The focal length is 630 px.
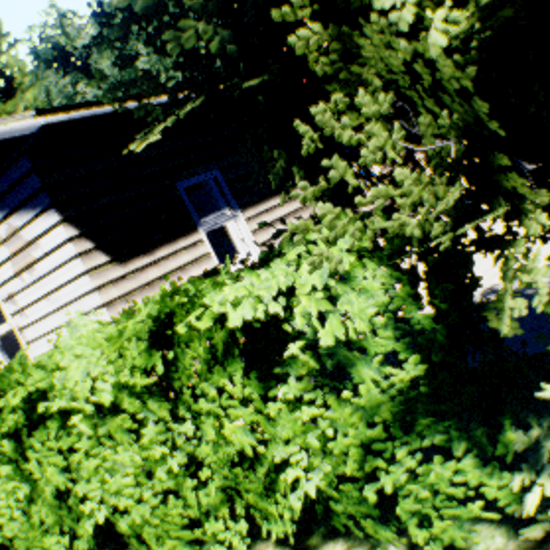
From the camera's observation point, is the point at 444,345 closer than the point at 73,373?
Yes

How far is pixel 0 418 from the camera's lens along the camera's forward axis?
22.2 feet

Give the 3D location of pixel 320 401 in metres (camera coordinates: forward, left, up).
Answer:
(4.07, -0.29, -0.80)

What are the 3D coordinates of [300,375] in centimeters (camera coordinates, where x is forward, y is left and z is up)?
(427, -18, -67)

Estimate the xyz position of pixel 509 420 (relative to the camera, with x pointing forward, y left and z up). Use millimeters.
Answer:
(3836, -1428, -881)

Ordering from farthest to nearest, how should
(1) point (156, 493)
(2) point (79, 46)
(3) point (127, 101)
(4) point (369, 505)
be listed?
(2) point (79, 46) > (3) point (127, 101) > (1) point (156, 493) > (4) point (369, 505)

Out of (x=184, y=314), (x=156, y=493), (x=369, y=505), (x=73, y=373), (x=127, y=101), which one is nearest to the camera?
(x=369, y=505)

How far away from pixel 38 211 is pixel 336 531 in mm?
5332

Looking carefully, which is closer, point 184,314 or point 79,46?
point 184,314

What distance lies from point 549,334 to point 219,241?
14.2m

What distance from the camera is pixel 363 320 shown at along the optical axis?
12.0 feet

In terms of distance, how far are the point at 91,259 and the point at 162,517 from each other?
3.70m

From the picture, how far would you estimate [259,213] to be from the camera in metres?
10.6

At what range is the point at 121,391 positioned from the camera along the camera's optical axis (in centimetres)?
533

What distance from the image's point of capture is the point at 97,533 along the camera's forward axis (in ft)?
21.5

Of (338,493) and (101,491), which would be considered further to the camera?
(101,491)

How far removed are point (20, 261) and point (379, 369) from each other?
20.8 ft

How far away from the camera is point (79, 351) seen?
17.5 ft

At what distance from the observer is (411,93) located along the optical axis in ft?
8.12

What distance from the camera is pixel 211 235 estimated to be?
20154mm

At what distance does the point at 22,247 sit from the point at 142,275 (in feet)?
5.35

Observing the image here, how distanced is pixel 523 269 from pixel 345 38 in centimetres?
133

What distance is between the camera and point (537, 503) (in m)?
3.66
